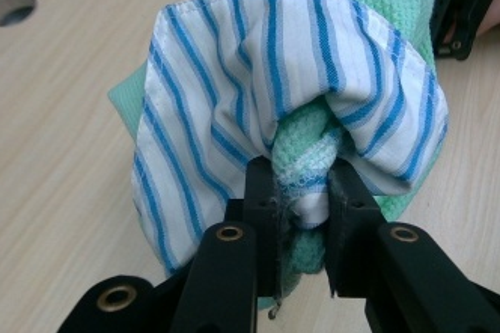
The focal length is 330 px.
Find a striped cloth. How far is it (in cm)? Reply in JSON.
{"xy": [271, 48], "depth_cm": 8.4}
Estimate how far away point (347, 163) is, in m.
0.097
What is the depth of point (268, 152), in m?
0.096
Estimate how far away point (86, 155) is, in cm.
25.1
